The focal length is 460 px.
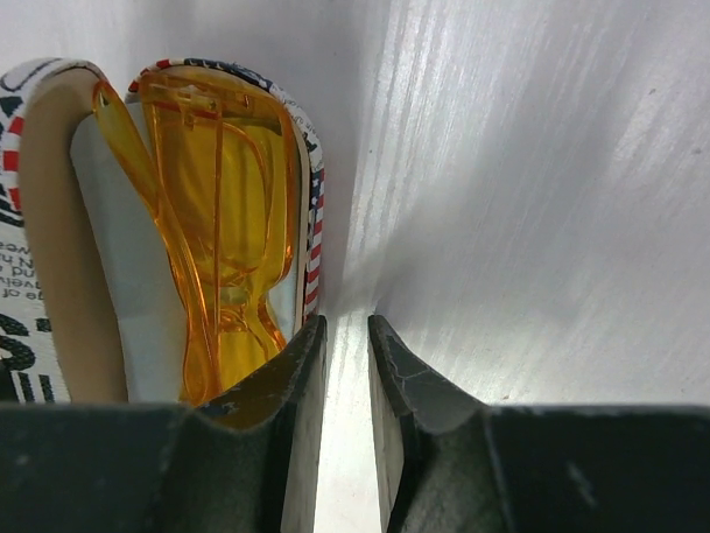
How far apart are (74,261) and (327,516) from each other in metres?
0.174

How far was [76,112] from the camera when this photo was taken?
10.5 cm

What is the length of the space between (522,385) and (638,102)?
3.32 inches

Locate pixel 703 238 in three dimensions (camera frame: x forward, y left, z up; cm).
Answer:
(10.2, -7.9, 0.6)

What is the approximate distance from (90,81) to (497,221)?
104mm

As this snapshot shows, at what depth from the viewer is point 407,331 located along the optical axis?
14.7cm

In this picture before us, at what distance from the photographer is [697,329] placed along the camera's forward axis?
0.112 meters

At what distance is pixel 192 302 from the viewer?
13.0 centimetres

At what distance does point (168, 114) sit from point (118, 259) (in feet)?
0.142

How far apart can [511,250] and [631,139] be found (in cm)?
3.7

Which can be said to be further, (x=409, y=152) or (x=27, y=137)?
(x=409, y=152)

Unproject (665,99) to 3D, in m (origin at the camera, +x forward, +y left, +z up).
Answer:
(0.093, -0.064, 0.034)

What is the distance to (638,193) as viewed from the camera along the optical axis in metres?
0.103

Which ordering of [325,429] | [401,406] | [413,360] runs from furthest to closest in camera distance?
[325,429], [413,360], [401,406]

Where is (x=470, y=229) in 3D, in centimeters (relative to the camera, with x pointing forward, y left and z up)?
(12.3, -3.1, 1.0)

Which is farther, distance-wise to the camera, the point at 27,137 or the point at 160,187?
the point at 160,187

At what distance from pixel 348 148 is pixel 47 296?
83mm

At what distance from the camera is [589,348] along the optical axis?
0.126 metres

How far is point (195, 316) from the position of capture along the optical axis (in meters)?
0.132

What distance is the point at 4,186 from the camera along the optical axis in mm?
90

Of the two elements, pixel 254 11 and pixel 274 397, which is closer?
pixel 274 397

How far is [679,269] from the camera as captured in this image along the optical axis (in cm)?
10.7

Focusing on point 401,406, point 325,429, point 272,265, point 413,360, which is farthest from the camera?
point 325,429
